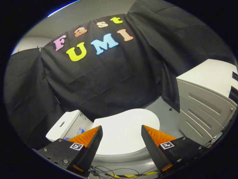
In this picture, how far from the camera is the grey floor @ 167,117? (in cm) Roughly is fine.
76
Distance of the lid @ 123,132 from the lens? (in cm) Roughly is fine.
39
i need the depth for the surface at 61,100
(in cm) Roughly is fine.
93
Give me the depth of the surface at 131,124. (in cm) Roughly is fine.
43
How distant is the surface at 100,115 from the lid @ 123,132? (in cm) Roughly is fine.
89
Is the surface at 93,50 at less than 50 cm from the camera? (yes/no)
No
